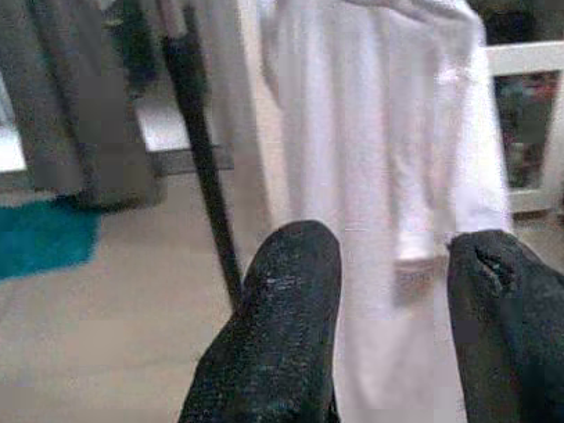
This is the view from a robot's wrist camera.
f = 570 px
the surface at 387,413/the surface at 300,333 closer to camera ... surface at 300,333
viewer distance to the surface at 563,39 (m) ... 1.08
camera-nearest of the surface at 275,312 and the surface at 201,108 ... surface at 275,312
